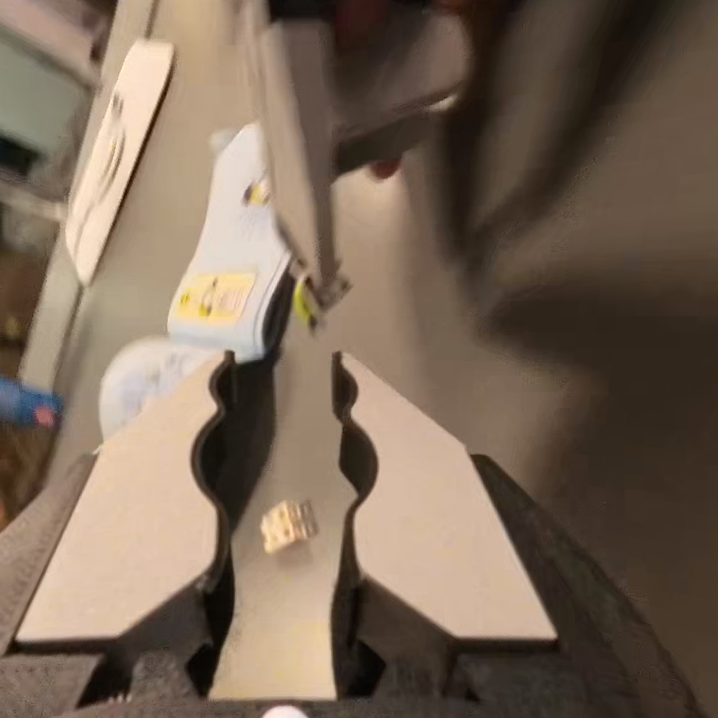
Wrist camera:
Operator: How far from the camera would you say the white brick at (287,525) is?
Robot: 19.2 cm
Operator: Let me check the distance from the white brick at (287,525) to pixel (301,207).
Robot: 12.3 cm
Operator: In this image, is pixel (516,441) over 30 cm away from the camera?
Robot: no
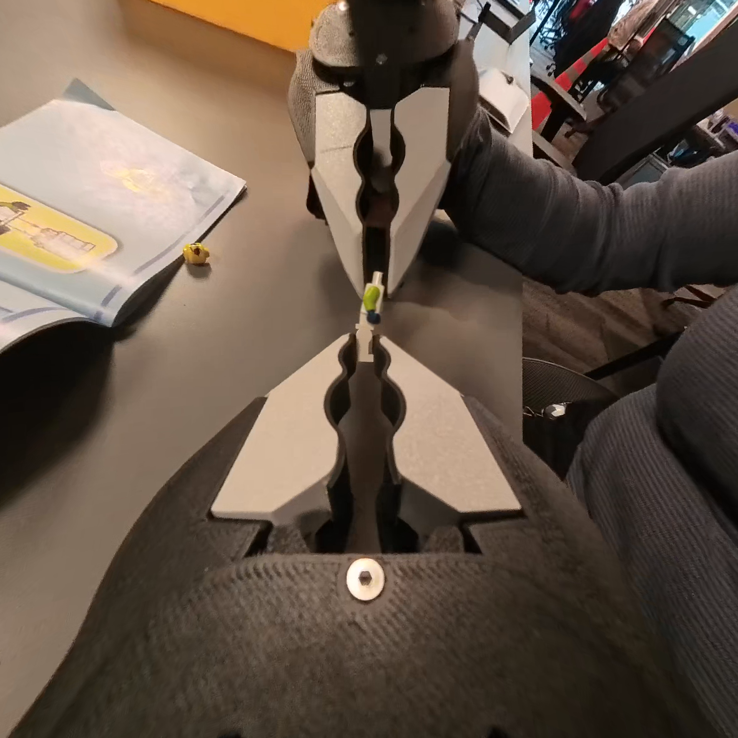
Operator: How far from the camera would you say the grey table at (223,379) is?
Robot: 14.8 cm
Operator: Let me check the distance from the open instruction booklet at (100,191) to the grey table at (223,379).
Robot: 12.2 cm
Operator: In this image, is the open instruction booklet at (100,191) over 30 cm away from the camera?
Robot: no
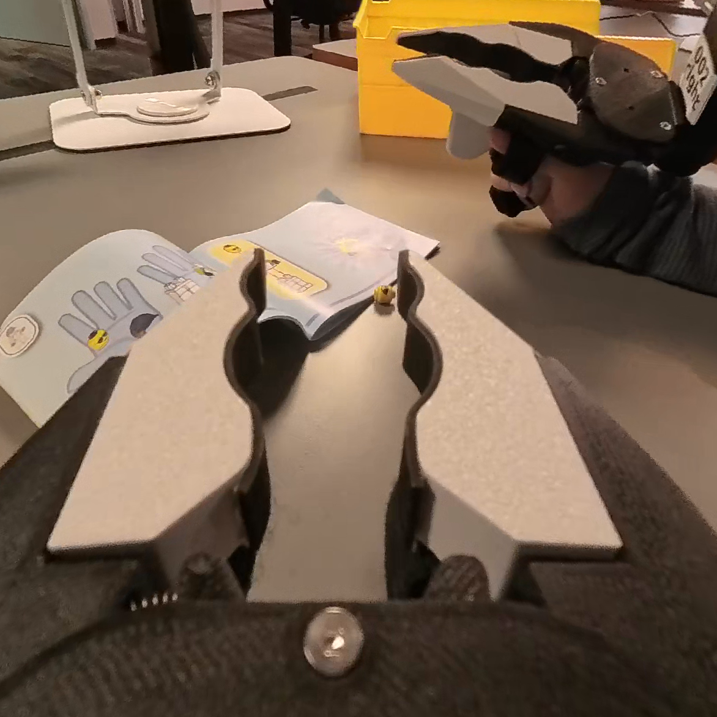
Operator: How far from the camera would you say pixel (192,167) is?
Robot: 40.3 cm
Operator: Let me check the distance from pixel (289,473) to the open booklet at (107,309).
Robot: 10.7 cm
Operator: In this image, is the bin at (393,100) over 100 cm away from the camera?
Robot: no
